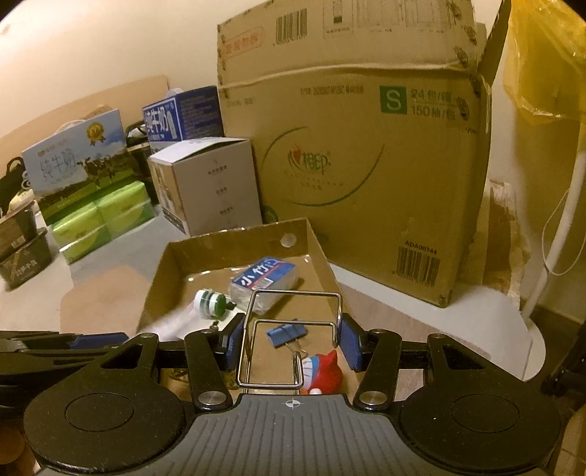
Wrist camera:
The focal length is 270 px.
For this photo, is the surface at (345, 103) or the surface at (206, 186) closer to the camera?
The surface at (345, 103)

between the surface at (212, 61) and the surface at (103, 323) which is further from camera
The surface at (212, 61)

How far off is the surface at (168, 266) from whoever took this picture? Measure in inches.
14.2 inches

For this image, determine the depth of the surface at (182, 101). Measure in inches.
16.1 inches

does the surface at (346, 294) exceed 20 inches in distance from the camera
Answer yes or no.
No

I need the actual distance from the surface at (103, 323) to the surface at (182, 101), not the on-screen one. Measure in inches.
15.6 inches

